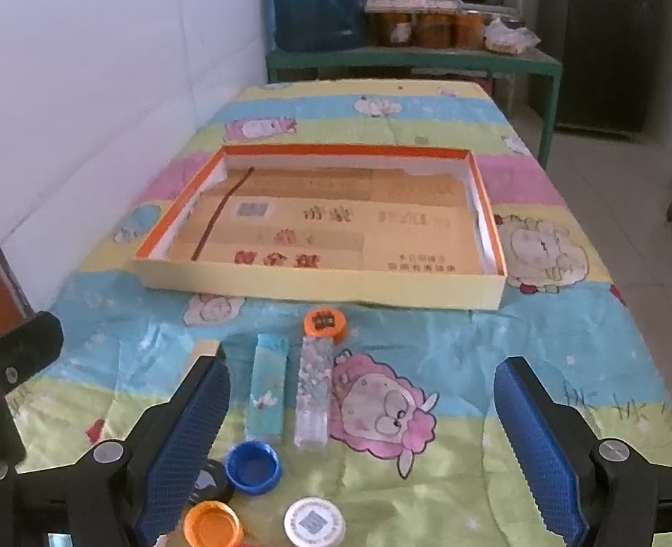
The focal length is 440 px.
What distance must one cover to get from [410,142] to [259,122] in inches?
10.04

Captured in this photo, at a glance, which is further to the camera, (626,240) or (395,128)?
(626,240)

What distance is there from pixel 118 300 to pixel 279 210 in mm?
179

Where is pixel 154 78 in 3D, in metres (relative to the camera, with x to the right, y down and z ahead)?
(-0.254, -0.262, 0.518)

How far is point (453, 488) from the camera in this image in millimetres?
214

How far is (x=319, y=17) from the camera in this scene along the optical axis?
102.7cm

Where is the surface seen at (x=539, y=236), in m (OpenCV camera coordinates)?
(0.197, -0.035, 0.389)

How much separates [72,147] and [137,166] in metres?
0.132

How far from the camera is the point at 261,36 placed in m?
0.985

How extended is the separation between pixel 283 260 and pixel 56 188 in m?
0.239

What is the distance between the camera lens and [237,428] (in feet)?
0.831

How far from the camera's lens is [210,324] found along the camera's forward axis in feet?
1.055

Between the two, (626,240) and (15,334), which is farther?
(626,240)

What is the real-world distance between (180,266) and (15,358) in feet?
0.729

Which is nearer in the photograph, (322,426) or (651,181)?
(322,426)

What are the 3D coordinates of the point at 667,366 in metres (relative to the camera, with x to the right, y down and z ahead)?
(0.812, 0.248, 0.831)

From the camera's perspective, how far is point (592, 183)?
1527mm

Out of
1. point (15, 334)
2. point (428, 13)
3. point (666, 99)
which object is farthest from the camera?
point (666, 99)

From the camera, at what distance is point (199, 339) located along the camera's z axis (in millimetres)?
307

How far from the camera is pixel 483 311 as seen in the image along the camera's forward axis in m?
0.318

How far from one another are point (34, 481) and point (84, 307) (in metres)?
0.315

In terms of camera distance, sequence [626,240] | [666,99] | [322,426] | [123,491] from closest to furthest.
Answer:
[123,491]
[322,426]
[626,240]
[666,99]

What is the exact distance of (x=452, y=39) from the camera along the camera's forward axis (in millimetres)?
1061
